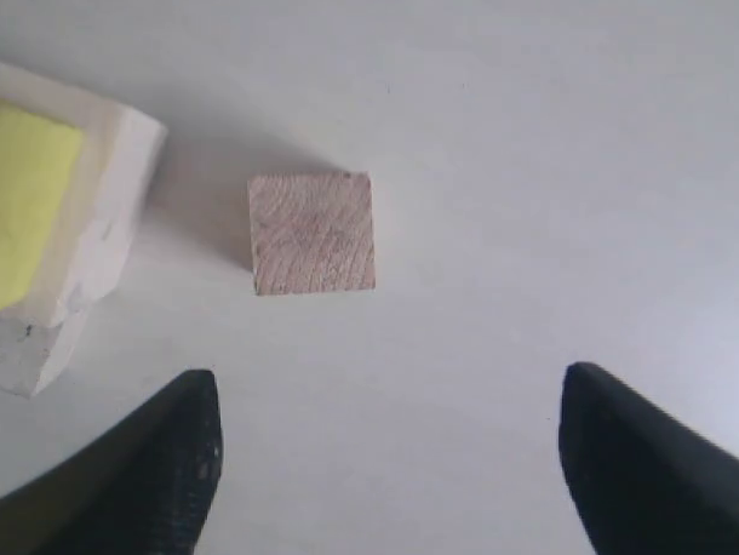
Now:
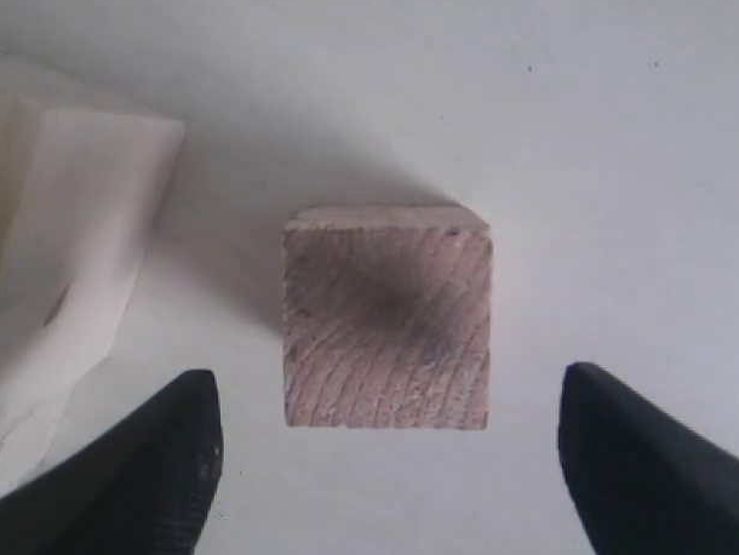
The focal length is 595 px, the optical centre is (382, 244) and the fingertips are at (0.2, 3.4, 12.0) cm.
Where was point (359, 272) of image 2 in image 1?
[294, 199]
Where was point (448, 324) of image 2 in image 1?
[349, 228]
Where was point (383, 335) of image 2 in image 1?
[311, 236]
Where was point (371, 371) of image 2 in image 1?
[305, 258]
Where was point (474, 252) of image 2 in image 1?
[360, 187]
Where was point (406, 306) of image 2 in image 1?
[323, 219]
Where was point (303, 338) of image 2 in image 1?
[263, 241]
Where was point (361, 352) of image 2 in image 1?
[299, 247]
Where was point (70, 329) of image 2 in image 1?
[106, 254]
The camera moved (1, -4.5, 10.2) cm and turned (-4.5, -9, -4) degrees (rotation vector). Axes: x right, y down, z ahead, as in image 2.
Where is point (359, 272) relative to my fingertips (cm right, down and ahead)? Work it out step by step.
In image 1: (294, 199)
Lens distortion: small
Without the rotation = (294, 199) rotated by (4.5, 9, 4) degrees = (393, 149)
Parallax in y = 149 − 272 = -123 px
Pixels from centre = 149 − 244 = -95 px
Depth = (focal length × move down − pixels from centre × move ahead) ÷ parallax = (595 × (-4.5) − (-95) × 10.2) ÷ (-123) = (-2677.5 − (-969)) ÷ (-123) = -1708.5 ÷ (-123) = 13.9 cm
Right of the camera = (x − centre x) × depth ÷ focal length = (359 − 382) × 13.9 ÷ 595 = -0.5 cm
Down from the camera = (y − centre y) × depth ÷ focal length = (272 − 244) × 13.9 ÷ 595 = 0.7 cm
Offset = (right, down, depth) − fingertips = (-0.5, 0.7, 13.9) − (0.2, 3.4, 12.0) = (-0.7, -2.7, 1.9) cm
Between the fingers? no
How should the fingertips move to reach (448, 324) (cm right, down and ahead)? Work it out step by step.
In image 1: (349, 228)
Lens distortion: small
Without the rotation = (349, 228) rotated by (4.5, 9, 4) degrees = (446, 182)
Parallax in y = 182 − 324 = -142 px
Pixels from centre = 182 − 244 = -62 px
Depth = (focal length × move down − pixels from centre × move ahead) ÷ parallax = (595 × (-4.5) − (-62) × 10.2) ÷ (-142) = (-2677.5 − (-632.4)) ÷ (-142) = -2045.1 ÷ (-142) = 14.4 cm
Right of the camera = (x − centre x) × depth ÷ focal length = (448 − 382) × 14.4 ÷ 595 = 1.6 cm
Down from the camera = (y − centre y) × depth ÷ focal length = (324 − 244) × 14.4 ÷ 595 = 1.9 cm
Offset = (right, down, depth) − fingertips = (1.6, 1.9, 14.4) − (0.2, 3.4, 12.0) = (1.4, -1.5, 2.4) cm
Between the fingers? no
